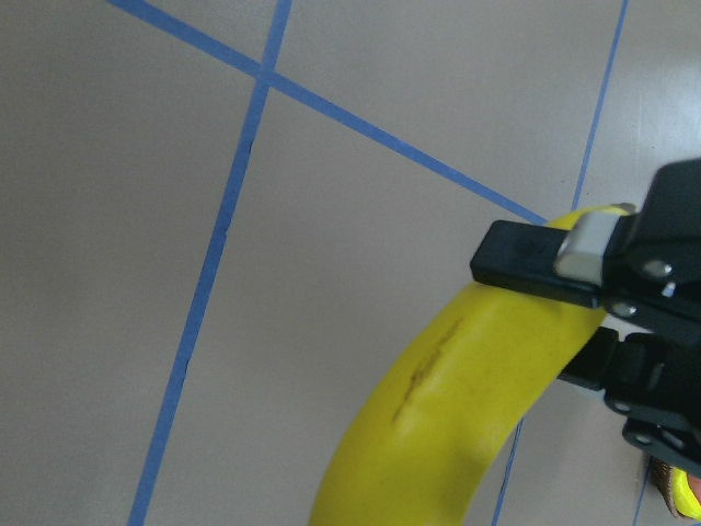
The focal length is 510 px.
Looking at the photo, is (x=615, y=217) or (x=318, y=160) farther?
(x=318, y=160)

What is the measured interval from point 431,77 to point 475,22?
0.240ft

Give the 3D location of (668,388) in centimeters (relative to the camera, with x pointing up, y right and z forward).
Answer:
(-3.9, 10.2, 16.2)

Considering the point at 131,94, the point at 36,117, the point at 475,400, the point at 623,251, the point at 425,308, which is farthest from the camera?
the point at 425,308

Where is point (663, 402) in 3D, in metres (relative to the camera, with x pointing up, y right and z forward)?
(-0.043, 0.099, 0.160)

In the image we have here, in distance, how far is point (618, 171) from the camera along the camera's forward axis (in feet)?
2.028

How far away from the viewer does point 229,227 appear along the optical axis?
1.060ft

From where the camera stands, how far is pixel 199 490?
0.334 meters

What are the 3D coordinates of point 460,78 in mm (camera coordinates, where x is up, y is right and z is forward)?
(159, 94, 432)

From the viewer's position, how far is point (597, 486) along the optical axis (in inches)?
27.44

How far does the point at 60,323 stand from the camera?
272 mm

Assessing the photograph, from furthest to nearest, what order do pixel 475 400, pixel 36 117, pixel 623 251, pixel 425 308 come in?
pixel 425 308, pixel 36 117, pixel 475 400, pixel 623 251

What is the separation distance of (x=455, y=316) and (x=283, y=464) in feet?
0.867

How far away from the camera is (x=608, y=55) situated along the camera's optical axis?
1.874 ft

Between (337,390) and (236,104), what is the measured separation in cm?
22.1

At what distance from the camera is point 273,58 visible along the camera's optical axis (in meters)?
0.327

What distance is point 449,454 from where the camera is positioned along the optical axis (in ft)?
0.479

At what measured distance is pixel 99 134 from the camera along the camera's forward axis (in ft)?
0.891

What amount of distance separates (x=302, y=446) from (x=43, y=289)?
211 millimetres

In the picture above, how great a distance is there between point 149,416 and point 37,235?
0.124 m

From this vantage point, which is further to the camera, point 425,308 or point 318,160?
point 425,308

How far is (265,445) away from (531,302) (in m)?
0.265

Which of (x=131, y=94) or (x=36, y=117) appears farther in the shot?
(x=131, y=94)
